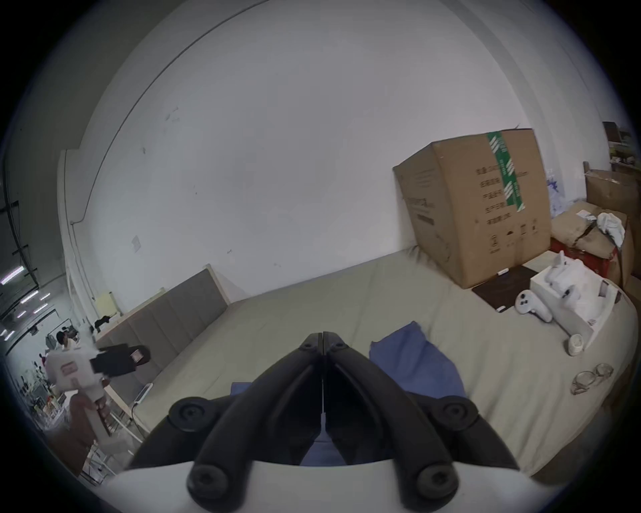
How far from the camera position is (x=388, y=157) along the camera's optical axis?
974mm

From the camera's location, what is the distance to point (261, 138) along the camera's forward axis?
3.426 feet

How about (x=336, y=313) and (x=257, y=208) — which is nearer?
(x=336, y=313)

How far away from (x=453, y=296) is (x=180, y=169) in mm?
1949

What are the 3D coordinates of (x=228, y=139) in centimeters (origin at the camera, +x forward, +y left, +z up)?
(107.1, 65.0, 82.9)

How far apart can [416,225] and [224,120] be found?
1.487 metres

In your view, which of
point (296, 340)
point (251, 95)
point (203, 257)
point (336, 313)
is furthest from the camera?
point (203, 257)

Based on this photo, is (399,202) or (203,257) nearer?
(399,202)

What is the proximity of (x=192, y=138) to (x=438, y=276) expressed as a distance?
1883 millimetres

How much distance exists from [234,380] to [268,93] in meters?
1.585

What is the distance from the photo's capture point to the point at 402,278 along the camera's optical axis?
797 millimetres

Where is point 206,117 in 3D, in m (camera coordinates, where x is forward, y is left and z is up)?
(1.029, 0.884, 1.081)

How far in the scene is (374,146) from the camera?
965mm

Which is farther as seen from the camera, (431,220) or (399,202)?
(399,202)

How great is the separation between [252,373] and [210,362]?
0.308 meters

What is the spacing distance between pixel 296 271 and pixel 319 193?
0.539m

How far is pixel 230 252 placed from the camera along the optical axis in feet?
4.392

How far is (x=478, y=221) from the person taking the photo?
0.456m

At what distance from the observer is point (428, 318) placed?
1.634 ft

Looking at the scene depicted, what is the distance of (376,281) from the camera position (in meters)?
0.869

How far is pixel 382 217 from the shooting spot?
3.580 ft

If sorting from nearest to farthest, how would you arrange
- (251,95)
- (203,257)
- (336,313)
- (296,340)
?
(296,340) → (336,313) → (251,95) → (203,257)

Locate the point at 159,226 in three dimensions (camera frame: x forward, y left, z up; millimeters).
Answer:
(1403, 1572, 293)
